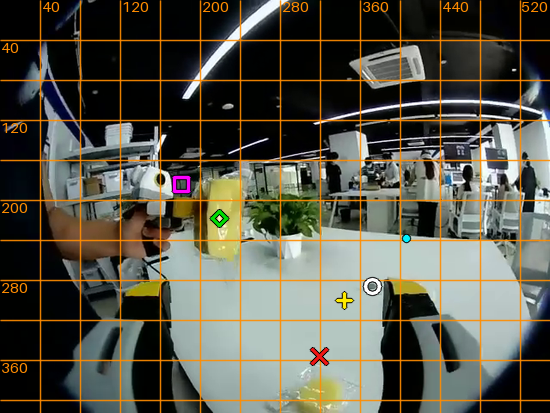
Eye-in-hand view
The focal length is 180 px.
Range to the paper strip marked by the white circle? 21.0 inches
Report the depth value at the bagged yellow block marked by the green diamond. 7.2 inches
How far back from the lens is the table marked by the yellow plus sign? 19.6 inches
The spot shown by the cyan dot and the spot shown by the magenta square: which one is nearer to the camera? the spot shown by the cyan dot
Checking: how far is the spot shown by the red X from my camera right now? 11.6 inches
